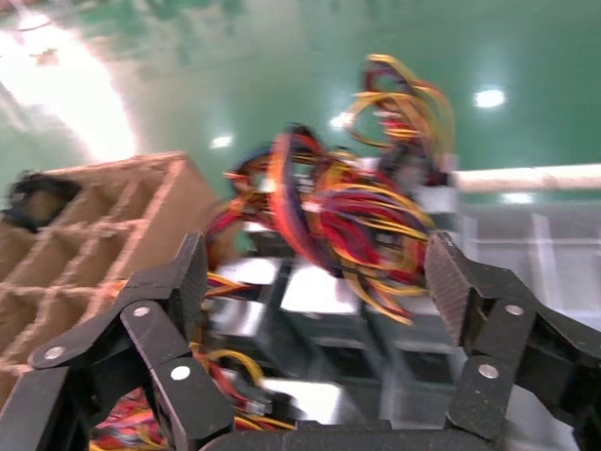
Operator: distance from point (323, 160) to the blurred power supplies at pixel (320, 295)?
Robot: 11.8 centimetres.
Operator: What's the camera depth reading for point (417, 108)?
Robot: 42.3 centimetres.
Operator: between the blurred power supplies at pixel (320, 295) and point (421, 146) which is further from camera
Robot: Point (421, 146).
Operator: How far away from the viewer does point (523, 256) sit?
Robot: 50.7 centimetres.
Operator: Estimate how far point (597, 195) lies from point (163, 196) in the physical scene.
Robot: 49.4 centimetres.
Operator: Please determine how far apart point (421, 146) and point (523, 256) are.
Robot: 19.9 centimetres.
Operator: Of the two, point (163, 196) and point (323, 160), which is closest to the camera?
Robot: Point (323, 160).
